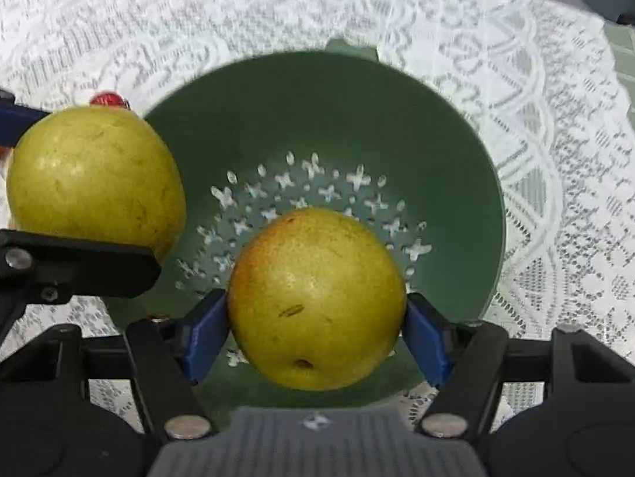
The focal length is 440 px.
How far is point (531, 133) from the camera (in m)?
0.309
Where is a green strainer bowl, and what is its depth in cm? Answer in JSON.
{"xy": [470, 177], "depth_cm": 21.1}
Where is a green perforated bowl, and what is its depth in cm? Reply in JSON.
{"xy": [440, 153], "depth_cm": 22.8}
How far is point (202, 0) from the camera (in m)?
0.425
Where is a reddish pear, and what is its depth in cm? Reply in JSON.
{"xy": [317, 300], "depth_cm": 11.5}
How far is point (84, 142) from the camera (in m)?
0.122
